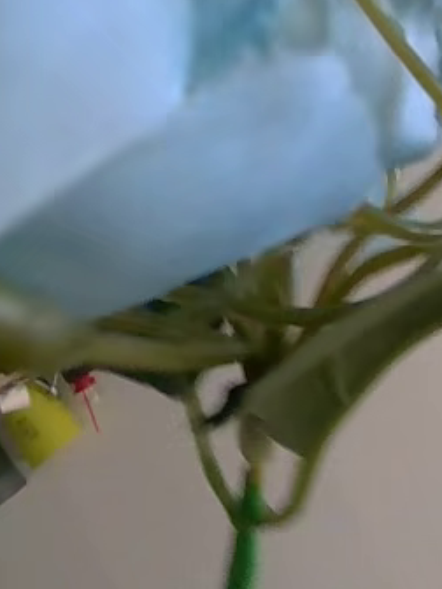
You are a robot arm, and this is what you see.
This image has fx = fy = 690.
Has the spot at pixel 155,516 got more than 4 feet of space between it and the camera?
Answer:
yes
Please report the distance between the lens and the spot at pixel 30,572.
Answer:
7.4 feet
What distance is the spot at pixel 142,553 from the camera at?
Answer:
7.1 feet
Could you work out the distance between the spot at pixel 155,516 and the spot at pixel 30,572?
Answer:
1.5 feet
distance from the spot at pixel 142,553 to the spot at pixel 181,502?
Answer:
0.7 feet
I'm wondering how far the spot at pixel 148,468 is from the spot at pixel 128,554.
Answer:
0.9 feet
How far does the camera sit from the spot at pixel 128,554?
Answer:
7.1 feet
